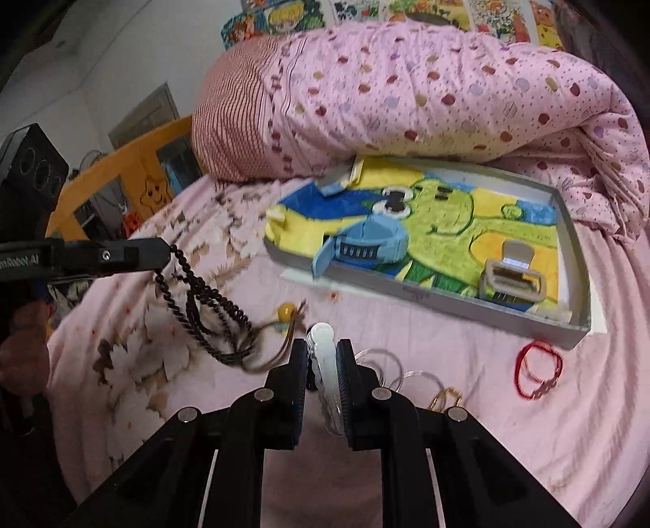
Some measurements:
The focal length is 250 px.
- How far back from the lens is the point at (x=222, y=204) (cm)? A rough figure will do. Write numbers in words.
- Forty-six centimetres.
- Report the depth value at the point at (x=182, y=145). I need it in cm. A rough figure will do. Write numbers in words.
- One hundred thirty-three centimetres.
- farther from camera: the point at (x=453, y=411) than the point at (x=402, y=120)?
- No.
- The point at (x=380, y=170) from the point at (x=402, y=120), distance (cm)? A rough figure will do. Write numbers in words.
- Eleven centimetres.
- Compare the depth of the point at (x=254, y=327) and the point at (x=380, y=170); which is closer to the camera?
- The point at (x=254, y=327).
